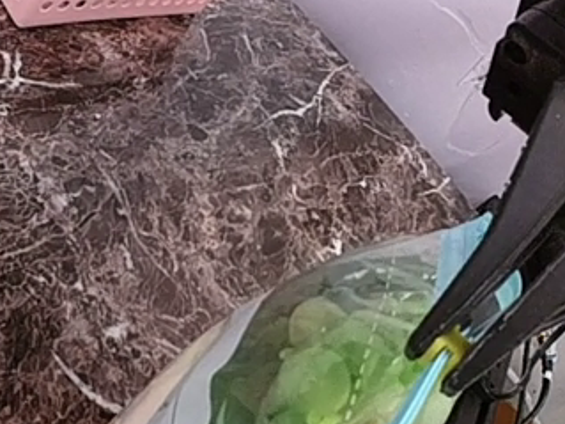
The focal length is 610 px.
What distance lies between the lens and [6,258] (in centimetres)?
28.5

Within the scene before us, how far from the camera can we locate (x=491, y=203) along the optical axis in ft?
2.343

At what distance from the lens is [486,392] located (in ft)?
1.532

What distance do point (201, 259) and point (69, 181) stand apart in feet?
0.303

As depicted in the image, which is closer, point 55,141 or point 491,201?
point 55,141

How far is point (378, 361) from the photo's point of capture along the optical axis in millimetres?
163

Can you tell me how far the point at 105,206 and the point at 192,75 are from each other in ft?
0.532

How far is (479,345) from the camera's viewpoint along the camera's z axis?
0.135 m

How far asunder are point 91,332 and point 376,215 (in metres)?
0.294

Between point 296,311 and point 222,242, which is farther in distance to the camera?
point 222,242

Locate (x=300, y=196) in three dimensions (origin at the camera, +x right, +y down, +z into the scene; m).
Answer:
(0.014, -0.012, 0.467)

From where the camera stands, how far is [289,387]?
0.521 ft

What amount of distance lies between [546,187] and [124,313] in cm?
23.8

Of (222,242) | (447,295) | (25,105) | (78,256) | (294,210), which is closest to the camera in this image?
(447,295)

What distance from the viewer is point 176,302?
33.9 cm

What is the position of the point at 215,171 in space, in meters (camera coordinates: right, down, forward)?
(-0.047, -0.028, 0.422)

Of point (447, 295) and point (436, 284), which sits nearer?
point (447, 295)

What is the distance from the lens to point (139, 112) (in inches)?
15.92

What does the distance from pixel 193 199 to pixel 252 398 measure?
0.803ft

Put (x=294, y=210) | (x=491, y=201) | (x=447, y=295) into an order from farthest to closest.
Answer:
(x=491, y=201) > (x=294, y=210) > (x=447, y=295)

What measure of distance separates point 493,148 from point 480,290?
2.010 feet

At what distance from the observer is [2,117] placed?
1.077 feet

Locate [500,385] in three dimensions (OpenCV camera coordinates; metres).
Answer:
(0.186, 0.148, 0.484)
